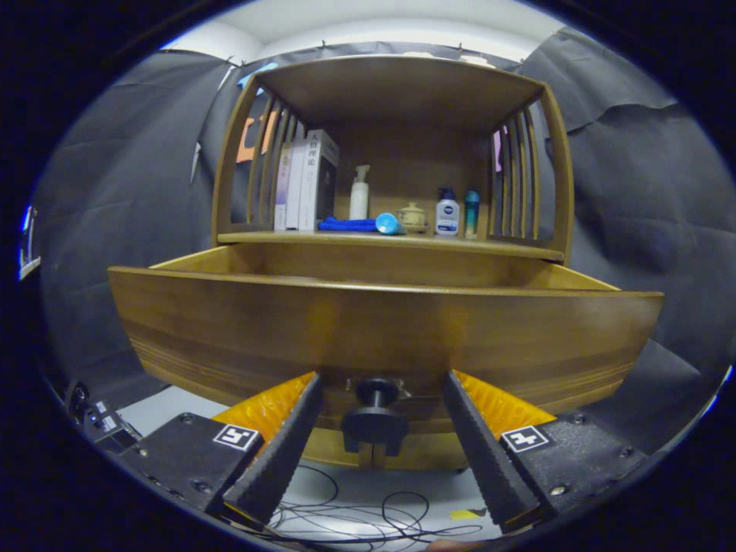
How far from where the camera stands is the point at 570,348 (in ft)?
0.417

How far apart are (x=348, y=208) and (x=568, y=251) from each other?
53.8 cm

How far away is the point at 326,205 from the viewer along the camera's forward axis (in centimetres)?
57.4

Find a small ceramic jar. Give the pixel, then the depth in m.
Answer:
(413,216), 0.557 m

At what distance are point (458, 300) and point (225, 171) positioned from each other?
0.398 m

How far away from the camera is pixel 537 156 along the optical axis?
0.328 metres

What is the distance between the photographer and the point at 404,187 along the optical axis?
0.613m

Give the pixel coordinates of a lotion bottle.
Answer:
[446, 213]

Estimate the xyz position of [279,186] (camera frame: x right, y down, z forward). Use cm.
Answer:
(-20.1, -22.7, 49.3)

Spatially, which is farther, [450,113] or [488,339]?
[450,113]

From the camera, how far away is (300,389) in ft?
0.396

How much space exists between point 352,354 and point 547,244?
36.5 cm

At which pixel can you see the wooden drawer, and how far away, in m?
[382, 330], 0.132 m

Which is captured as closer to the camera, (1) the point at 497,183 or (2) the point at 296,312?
(2) the point at 296,312

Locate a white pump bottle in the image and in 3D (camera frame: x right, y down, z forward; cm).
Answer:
(359,193), at (-2.3, -23.7, 58.8)

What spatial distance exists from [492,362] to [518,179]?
48.6 cm

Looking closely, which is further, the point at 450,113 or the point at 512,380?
the point at 450,113

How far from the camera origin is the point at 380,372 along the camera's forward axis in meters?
0.141

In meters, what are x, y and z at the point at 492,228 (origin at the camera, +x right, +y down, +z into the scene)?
(0.327, -0.148, 0.584)

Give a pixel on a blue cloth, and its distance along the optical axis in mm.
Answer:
(348,224), 519 mm

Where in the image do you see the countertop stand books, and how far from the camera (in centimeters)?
[307,184], 48.5 centimeters

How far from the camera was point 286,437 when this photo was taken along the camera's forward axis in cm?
7.4

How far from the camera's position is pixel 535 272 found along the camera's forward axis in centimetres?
32.4
